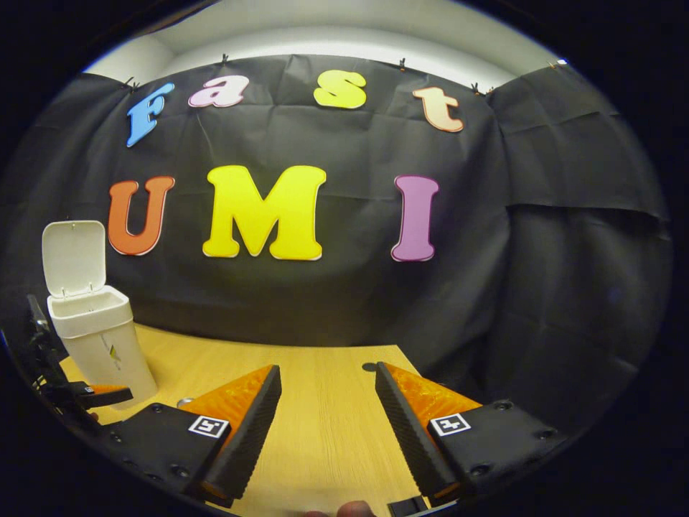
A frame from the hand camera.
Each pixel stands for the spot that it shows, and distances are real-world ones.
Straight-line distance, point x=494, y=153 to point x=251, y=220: 98.9 centimeters.
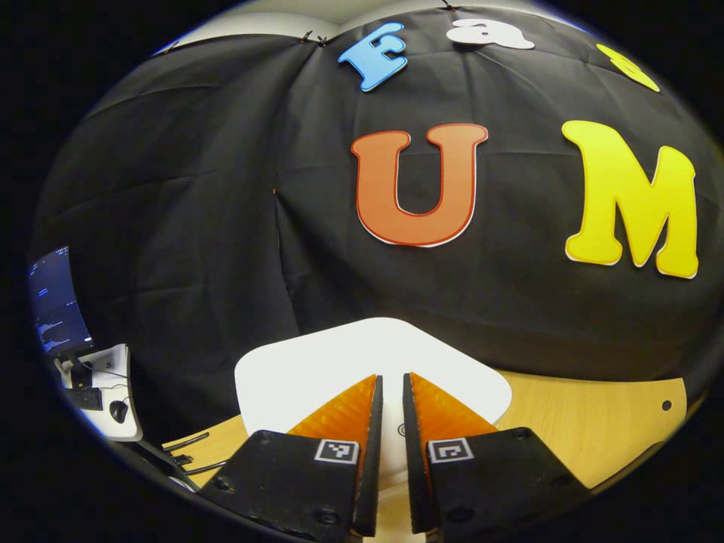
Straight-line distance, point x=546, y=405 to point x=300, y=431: 52.1 centimeters.
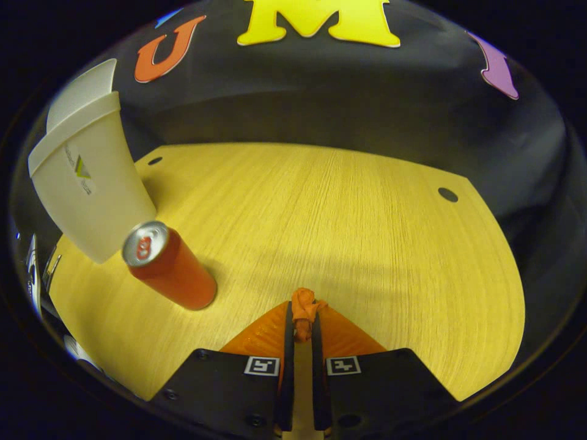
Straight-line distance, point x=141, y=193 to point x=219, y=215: 15.6 centimeters.
